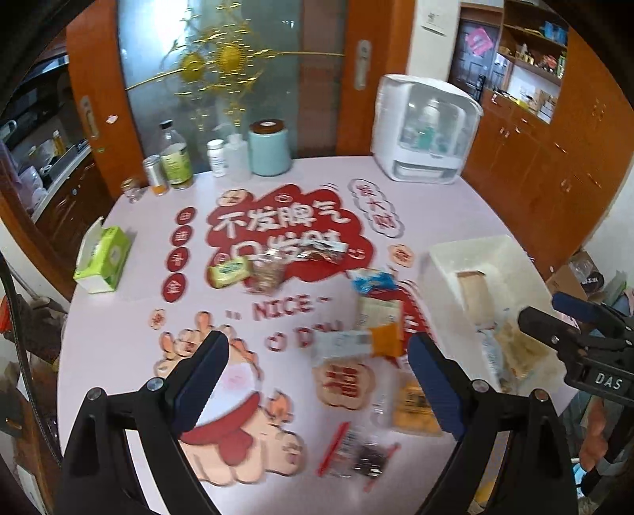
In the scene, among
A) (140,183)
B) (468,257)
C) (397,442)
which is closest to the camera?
(397,442)

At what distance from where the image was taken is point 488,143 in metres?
1.495

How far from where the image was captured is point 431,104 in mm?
473

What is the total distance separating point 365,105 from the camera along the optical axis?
0.584 m

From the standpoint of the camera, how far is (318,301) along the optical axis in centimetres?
38.9

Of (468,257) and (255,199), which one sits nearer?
(468,257)

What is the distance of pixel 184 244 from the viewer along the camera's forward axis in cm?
45.2

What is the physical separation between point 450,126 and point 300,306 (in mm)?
588

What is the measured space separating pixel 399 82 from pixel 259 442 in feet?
2.390

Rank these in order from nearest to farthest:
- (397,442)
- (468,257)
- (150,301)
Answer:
1. (397,442)
2. (150,301)
3. (468,257)

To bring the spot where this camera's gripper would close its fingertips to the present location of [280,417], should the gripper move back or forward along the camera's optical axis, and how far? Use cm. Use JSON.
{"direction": "forward", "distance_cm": 14.6}

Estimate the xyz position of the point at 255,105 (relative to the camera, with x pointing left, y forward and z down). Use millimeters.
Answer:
(164, 546, -447)

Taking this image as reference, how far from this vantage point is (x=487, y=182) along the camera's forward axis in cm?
165.7

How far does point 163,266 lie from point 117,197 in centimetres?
47.3

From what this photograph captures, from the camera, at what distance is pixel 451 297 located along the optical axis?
0.310 m

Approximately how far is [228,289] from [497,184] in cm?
218.2

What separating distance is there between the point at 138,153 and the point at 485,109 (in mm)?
2392

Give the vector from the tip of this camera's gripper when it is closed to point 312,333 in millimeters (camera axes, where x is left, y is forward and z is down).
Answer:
(4, 223, 62)

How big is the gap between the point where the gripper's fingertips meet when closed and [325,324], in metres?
0.240

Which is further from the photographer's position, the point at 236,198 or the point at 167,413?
the point at 236,198

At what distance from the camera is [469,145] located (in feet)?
1.713

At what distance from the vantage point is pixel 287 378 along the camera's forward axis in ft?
1.023

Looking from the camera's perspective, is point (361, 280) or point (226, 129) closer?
point (361, 280)

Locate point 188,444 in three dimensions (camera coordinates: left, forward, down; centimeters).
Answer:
(17.4, 23.6, 24.1)

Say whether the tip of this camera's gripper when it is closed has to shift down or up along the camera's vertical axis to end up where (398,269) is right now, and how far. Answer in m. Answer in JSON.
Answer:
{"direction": "up", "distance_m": 0.033}

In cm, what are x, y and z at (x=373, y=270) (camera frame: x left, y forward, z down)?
(-9.7, 40.4, 0.3)

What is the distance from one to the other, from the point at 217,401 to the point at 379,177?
63.7cm
